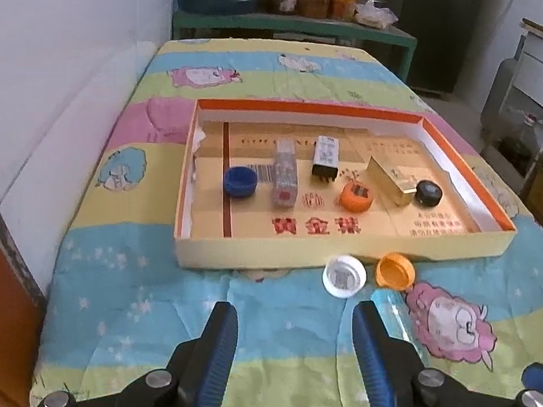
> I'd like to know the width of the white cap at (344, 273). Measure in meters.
Looks like 0.033 m.
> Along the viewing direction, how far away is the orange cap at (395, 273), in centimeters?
26.7 cm, roughly.
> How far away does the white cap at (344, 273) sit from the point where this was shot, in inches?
Roughly 10.3 in.
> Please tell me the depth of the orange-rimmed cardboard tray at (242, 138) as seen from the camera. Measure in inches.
It's about 15.4 in away.
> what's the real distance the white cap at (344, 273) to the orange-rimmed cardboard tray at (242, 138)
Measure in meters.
About 0.210 m.
